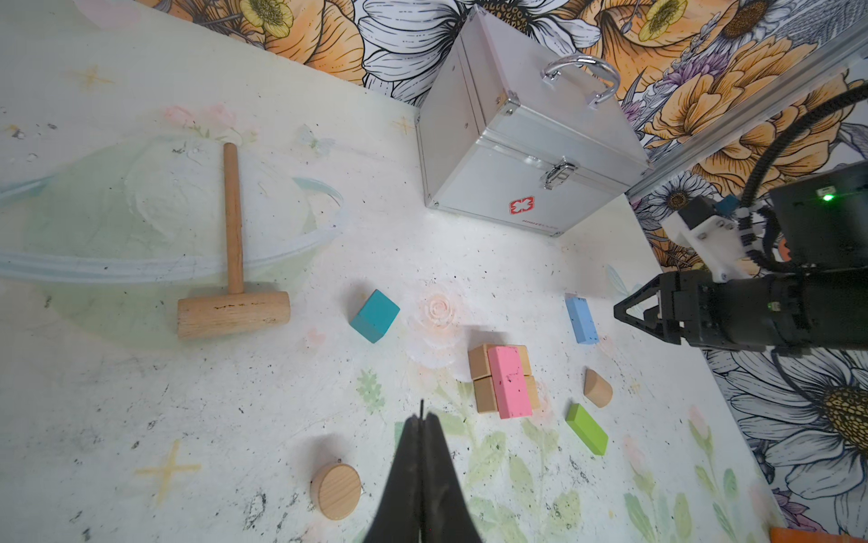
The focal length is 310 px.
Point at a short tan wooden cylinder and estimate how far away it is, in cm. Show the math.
Pixel: (336, 485)
Opposite edges: (320, 469), (354, 509)
Apparent span = sqrt((354 - 320)^2 + (509 - 469)^2) = 52 px
Actual span: about 3.4 cm
Distance = focal length * actual span / apparent span = 310 * 3.4 / 52 = 20.3 cm
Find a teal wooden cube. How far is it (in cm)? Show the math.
Pixel: (372, 323)
Opposite edges: (362, 335), (389, 299)
Apparent span = sqrt((389 - 362)^2 + (335 - 299)^2) = 45 px
Actual span: about 3.9 cm
Distance = focal length * actual span / apparent span = 310 * 3.9 / 45 = 26.9 cm
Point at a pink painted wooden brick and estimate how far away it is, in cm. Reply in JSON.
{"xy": [504, 360], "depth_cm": 29.7}
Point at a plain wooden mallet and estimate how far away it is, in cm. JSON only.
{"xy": [239, 311], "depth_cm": 22.8}
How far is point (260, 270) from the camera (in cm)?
27.3
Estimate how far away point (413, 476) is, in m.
0.070
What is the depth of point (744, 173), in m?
0.612
